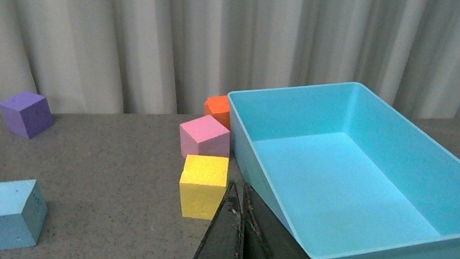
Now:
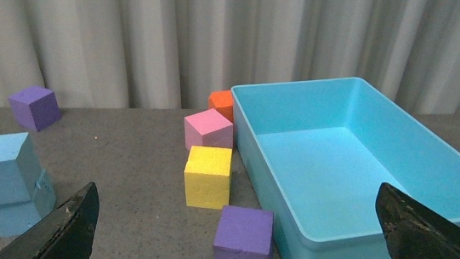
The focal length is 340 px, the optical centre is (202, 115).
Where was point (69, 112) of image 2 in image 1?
[62, 117]
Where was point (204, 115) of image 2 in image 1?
[200, 122]
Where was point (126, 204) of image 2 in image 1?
[120, 216]
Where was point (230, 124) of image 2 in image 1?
[227, 131]
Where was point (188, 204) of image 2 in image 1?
[184, 214]
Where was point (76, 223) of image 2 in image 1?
on the gripper
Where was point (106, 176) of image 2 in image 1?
[100, 186]
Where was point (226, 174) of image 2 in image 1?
[223, 184]
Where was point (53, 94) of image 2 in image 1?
[45, 99]
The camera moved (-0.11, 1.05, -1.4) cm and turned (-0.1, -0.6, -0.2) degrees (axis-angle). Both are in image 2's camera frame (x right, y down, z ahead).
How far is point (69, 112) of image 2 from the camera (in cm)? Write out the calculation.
In image 1: (62, 117)
Lens distortion: small
Without the rotation = (62, 117) rotated by (0.1, 0.6, 0.2) degrees = (66, 116)
Parallax in y = 116 − 112 = 4 px, too small to triangulate
Depth by eye ≈ 71.4 cm
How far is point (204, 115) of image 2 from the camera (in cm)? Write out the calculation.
In image 1: (200, 122)
Lens distortion: small
Without the rotation = (200, 122) rotated by (0.1, 0.6, 0.2) degrees = (204, 121)
Parallax in y = 121 − 115 = 6 px, too small to triangulate
Depth by eye ≈ 57.4 cm
